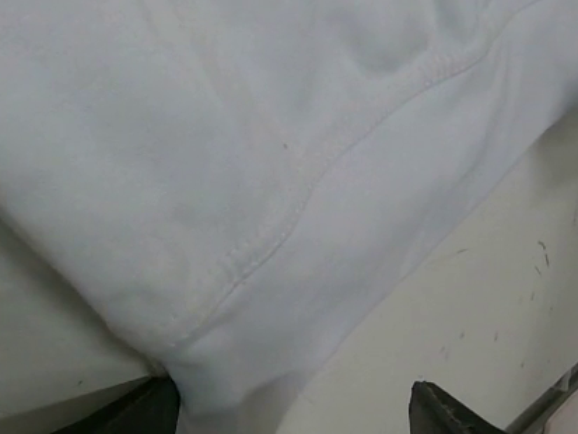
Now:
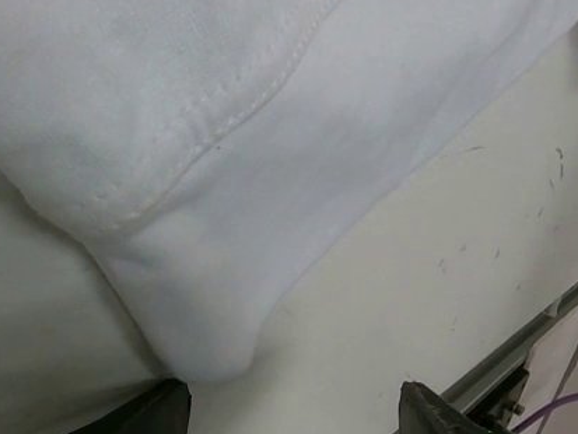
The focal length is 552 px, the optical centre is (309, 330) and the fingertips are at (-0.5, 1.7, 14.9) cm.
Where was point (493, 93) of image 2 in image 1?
[468, 207]
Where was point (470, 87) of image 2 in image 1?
[447, 206]
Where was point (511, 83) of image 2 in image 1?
[482, 199]
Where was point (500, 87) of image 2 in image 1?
[471, 205]
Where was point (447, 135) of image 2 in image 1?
[431, 245]
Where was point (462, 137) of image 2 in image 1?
[445, 246]
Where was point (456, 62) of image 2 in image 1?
[431, 191]
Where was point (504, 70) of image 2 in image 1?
[472, 192]
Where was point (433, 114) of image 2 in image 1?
[416, 232]
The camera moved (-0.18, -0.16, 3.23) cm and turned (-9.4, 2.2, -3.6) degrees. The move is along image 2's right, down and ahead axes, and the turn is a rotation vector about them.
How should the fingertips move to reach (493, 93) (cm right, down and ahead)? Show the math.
In image 1: (468, 207)
Lens distortion: small
Without the rotation = (468, 207) rotated by (9.4, -2.2, 3.6) degrees = (463, 120)
Disparity in x = 463 - 493 = -30 px
Pixels from centre = 463 - 309 = 154 px
Depth = (focal length * move right - pixels from centre * move ahead) / disparity = (552 * (-0.18) - 154 * 3.23) / (-30) = (-99.36 - 497.42) / (-30) = -596.78 / (-30) = 19.9 cm
Right of the camera = (x - centre x) * depth / focal length = (493 - 309) * 19.9 / 552 = 6.6 cm
Down from the camera = (y - centre y) * depth / focal length = (93 - 330) * 19.9 / 552 = -8.5 cm
From the fingertips = (right, down, depth) - fingertips = (6.6, -8.5, 19.9) - (-0.5, 1.7, 14.9) = (7.1, -10.2, 5.0) cm
If I closed now, would that point be between the fingertips? no
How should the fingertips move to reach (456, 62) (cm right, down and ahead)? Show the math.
In image 1: (431, 191)
Lens distortion: small, but there's too little parallax to triangulate reliably
Depth ≈ 16.1 cm
Right of the camera = (x - centre x) * depth / focal length = (456 - 309) * 16.1 / 552 = 4.3 cm
Down from the camera = (y - centre y) * depth / focal length = (62 - 330) * 16.1 / 552 = -7.8 cm
From the fingertips = (right, down, depth) - fingertips = (4.3, -7.8, 16.1) - (-0.5, 1.7, 14.9) = (4.8, -9.5, 1.2) cm
If I closed now, would that point be between the fingertips? no
